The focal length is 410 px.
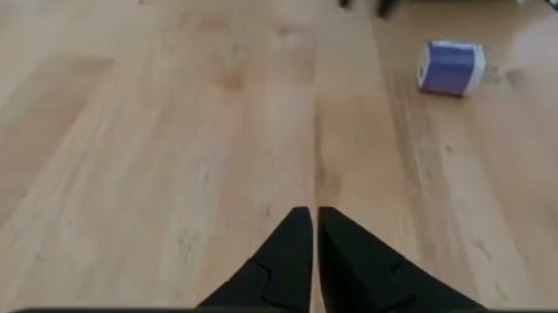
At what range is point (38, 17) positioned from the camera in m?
0.318

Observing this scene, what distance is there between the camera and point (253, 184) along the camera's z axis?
0.684 feet

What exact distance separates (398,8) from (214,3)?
16.5 cm

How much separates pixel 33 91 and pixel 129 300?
0.532 ft

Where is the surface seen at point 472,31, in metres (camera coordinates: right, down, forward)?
(0.164, -0.107, 0.348)

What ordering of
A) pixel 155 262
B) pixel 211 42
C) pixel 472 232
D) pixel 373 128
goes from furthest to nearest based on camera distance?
pixel 211 42 > pixel 373 128 > pixel 472 232 > pixel 155 262

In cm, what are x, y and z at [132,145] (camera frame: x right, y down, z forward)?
(-8.0, -0.6, 22.2)

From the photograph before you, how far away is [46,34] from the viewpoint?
300mm

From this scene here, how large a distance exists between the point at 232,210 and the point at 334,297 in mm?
113

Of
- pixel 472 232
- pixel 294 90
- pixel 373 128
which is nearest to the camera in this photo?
pixel 472 232

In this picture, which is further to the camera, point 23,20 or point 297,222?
point 23,20

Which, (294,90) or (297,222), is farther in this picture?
(294,90)

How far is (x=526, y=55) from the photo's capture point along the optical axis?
1.065 ft

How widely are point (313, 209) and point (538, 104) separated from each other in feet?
0.610

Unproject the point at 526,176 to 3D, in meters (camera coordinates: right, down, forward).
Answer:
(0.136, 0.011, 0.226)

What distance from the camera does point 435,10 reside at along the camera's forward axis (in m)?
0.373

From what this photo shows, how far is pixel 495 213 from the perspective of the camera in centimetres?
20.5

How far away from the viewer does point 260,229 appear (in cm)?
18.9

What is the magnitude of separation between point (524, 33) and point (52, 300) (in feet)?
1.286

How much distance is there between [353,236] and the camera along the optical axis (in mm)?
86

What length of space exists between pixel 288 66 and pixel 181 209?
0.460 ft

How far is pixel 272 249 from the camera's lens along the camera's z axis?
79mm

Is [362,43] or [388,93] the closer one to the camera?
[388,93]
